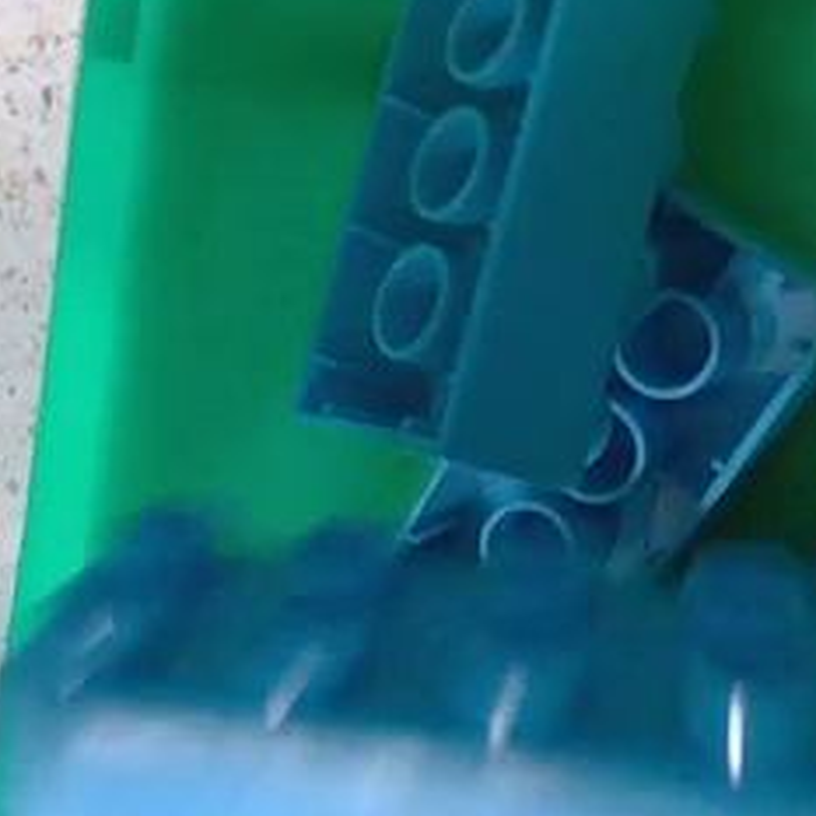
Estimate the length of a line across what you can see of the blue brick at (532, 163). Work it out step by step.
Physical size ≈ 3.3 cm
Edge pixels: (376, 119), (652, 197)
Size in the image = √((652 - 376)² + (197 - 119)²) = 287 px
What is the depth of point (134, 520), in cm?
14.3
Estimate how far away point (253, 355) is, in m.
0.16
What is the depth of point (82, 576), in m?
0.14
